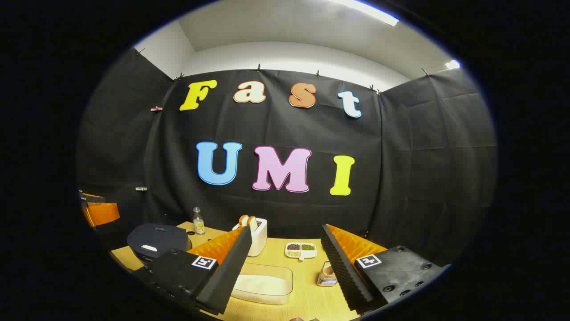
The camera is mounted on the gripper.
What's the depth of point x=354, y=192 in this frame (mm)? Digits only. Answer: 946
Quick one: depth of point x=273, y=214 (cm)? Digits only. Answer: 86.0
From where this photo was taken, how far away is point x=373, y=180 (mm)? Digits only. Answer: 979
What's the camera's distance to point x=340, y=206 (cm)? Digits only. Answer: 92.1
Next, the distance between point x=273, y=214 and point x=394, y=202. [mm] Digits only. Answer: 894
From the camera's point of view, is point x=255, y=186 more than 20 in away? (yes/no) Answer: Yes
